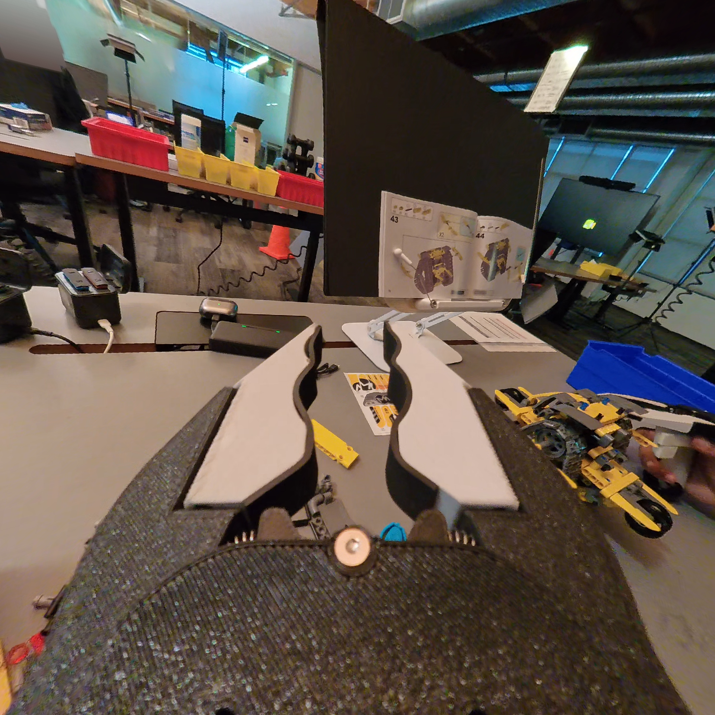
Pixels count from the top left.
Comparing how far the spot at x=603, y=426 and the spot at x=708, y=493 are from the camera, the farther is the spot at x=708, y=493.
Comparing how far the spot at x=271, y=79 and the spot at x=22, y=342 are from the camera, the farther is the spot at x=271, y=79.
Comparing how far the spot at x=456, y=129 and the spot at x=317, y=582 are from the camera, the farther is the spot at x=456, y=129.
